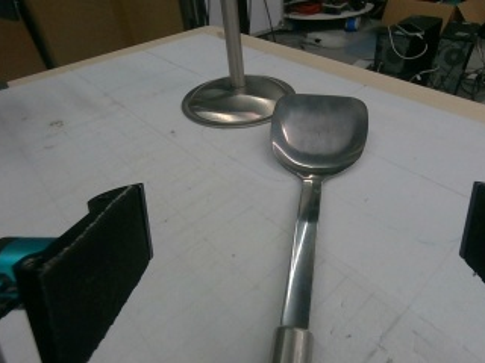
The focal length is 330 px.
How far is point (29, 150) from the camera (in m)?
0.359
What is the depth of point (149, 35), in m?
1.717
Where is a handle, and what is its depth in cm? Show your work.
Location: (293, 338)
Opposite edges: (275, 344), (311, 344)
Span in pixels = 311 − 275 = 36 px
Physical span ≈ 1.9 cm
Distance = focal length × physical span ÷ span in pixels = 330 × 1.9 ÷ 36 = 17.4 cm
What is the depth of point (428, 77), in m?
1.769
